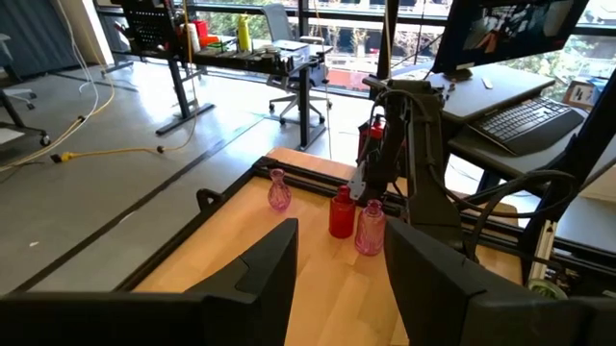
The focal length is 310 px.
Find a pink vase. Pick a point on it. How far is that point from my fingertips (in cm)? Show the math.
Where the fingertips would meet: at (339, 230), depth ~ 11.0 cm
Pink vase: at (279, 196), depth ~ 80.3 cm
Ahead = object depth - fingertip depth = 80.3 - 11.0 = 69.3 cm
Right of the fingertips ~ -9.0 cm
Down from the fingertips ~ 3.3 cm
Distance = sqrt(ahead**2 + right**2 + down**2) = sqrt(69.3**2 + (-9.0)**2 + 3.3**2) = 70.0 cm
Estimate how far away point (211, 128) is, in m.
3.030
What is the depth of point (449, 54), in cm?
84.6
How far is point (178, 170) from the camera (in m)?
2.473
